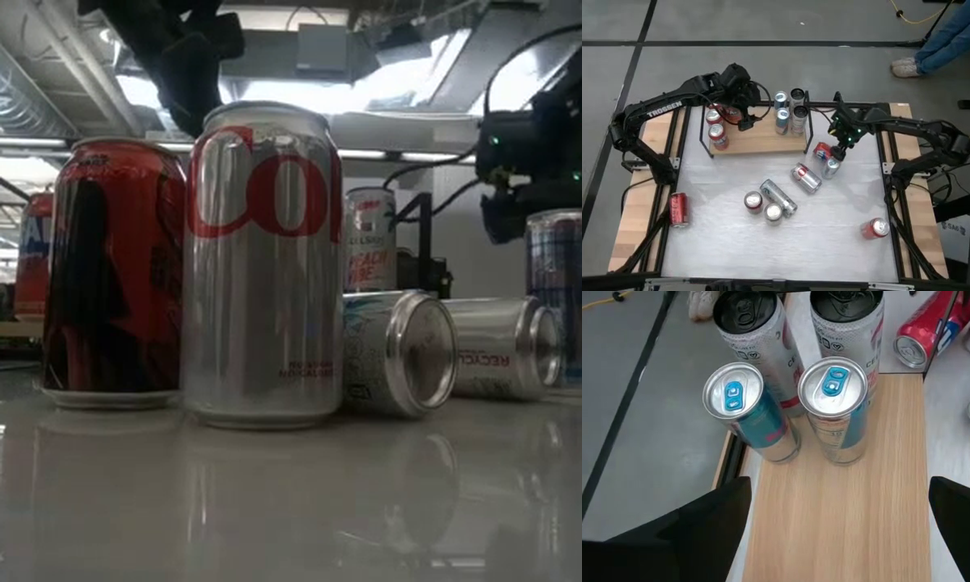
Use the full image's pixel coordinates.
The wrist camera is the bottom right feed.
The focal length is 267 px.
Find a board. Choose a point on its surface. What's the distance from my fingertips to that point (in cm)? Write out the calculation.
Where the fingertips would meet: at (837, 488), depth ≈ 11.0 cm
Board: at (841, 529), depth ≈ 28.3 cm
Forward = object depth − fingertip depth = 28.3 − 11.0 = 17.3 cm
Right of the fingertips ≈ 1.9 cm
Down from the fingertips ≈ 7.5 cm
Distance = √(forward² + right² + down²) = √(17.3² + 1.9² + 7.5²) = 19.0 cm
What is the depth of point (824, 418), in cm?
18.9
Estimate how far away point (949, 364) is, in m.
0.38
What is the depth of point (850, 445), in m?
0.24
